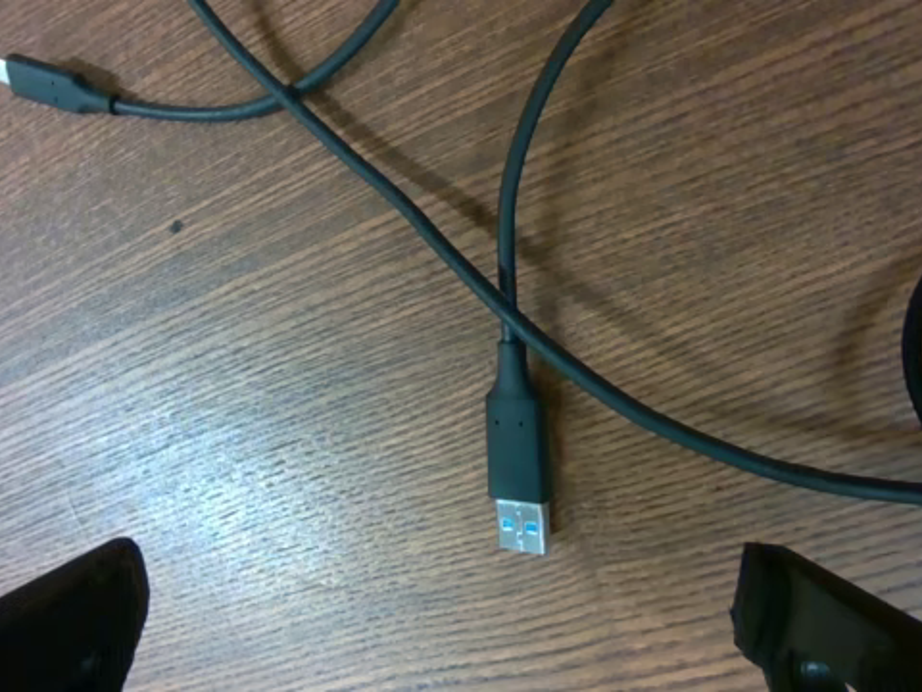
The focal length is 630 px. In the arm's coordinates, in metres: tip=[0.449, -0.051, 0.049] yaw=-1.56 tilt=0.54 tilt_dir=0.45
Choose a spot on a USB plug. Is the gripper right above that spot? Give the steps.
USB plug: pixel (519, 469)
Spot straight below the gripper: (506, 506)
Offset right in the image ≈ 0.003 m
Offset up in the image ≈ 0.009 m
Image right, in the arm's axes = (cos(yaw), sin(yaw)) = (cos(-1.56), sin(-1.56)) = (0.011, -1.000)
Image up, in the arm's axes = (-sin(yaw), cos(yaw)) = (1.000, 0.011)
Move = offset right * image right + offset up * image up = 0.003 * (0.011, -1.000) + 0.009 * (1.000, 0.011) = (0.009, -0.003) m
Target = tip + move = (0.449, -0.051) + (0.009, -0.003) = (0.458, -0.054) m
Length of the move = sqrt(0.009^2 + (-0.003)^2) = 0.009 m
Lined up (within 0.02 m)? 0.009 < 0.02, so yes
